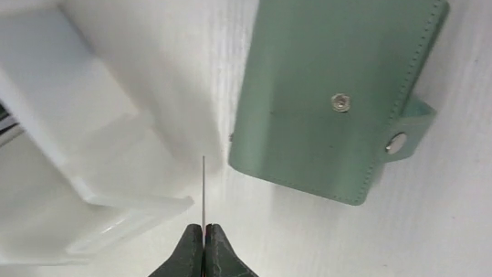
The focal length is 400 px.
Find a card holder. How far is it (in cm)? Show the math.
Position in the image: (331, 116)
Edges: (245, 69), (417, 99)
Size in pixels = sqrt((417 - 245)^2 + (99 - 69)^2) = 175 px
Actual size ≈ 8.1 cm
Depth = focal length * actual size / size in pixels = 400 * 8.1 / 175 = 18.5 cm
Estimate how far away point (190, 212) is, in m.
0.276
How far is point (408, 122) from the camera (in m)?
0.180
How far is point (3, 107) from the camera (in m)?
0.217
